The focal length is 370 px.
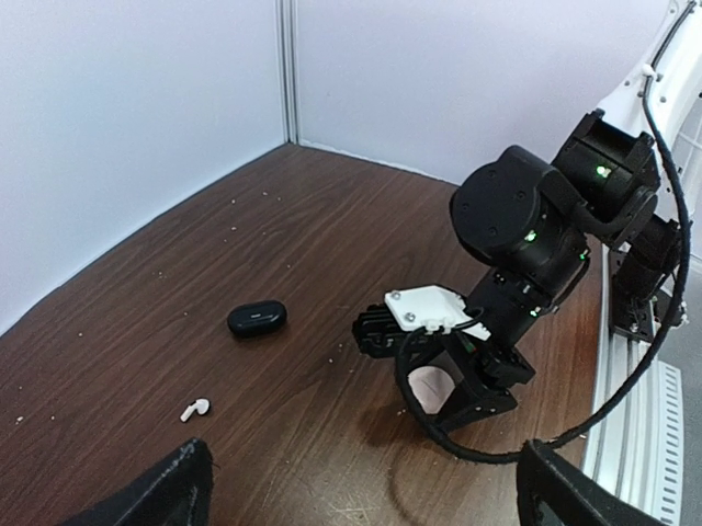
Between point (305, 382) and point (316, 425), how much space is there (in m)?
0.049

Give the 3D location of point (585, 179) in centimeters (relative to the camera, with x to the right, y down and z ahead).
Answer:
(16.5, -7.0, 23.2)

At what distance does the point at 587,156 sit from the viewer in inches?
9.14

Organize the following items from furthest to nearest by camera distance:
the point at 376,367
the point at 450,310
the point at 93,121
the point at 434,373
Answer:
the point at 93,121
the point at 376,367
the point at 434,373
the point at 450,310

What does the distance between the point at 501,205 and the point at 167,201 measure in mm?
619

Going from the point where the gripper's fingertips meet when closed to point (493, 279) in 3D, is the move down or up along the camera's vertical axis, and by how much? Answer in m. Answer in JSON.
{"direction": "up", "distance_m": 0.049}

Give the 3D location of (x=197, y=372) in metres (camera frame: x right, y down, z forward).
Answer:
(-0.171, 0.103, 0.355)

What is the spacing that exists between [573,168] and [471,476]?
26.6 centimetres

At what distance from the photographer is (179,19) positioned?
488 millimetres

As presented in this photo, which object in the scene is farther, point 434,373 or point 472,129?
point 472,129

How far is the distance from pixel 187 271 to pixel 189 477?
44.9cm

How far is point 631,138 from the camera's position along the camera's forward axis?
0.686 feet

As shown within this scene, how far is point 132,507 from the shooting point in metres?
0.055

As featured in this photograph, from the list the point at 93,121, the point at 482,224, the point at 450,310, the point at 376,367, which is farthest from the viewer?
the point at 93,121

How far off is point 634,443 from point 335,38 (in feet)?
2.792

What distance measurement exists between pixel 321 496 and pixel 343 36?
2.594 ft

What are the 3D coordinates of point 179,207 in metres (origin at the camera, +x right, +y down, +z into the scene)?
(-0.328, -0.121, 0.608)

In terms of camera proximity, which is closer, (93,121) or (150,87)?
(93,121)

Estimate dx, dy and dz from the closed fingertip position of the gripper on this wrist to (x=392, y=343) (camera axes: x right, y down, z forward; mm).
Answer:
(19, -8, 144)

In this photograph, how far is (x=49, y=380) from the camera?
32.5 cm

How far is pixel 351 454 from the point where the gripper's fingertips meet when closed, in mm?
229

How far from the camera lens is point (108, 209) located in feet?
1.689

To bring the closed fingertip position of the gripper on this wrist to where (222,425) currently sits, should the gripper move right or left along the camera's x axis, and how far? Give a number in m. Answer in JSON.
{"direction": "left", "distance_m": 0.131}

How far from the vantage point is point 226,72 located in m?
0.631

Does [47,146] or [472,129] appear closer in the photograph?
[47,146]

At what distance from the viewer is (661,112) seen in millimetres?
193

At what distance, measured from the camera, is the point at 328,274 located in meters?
0.474
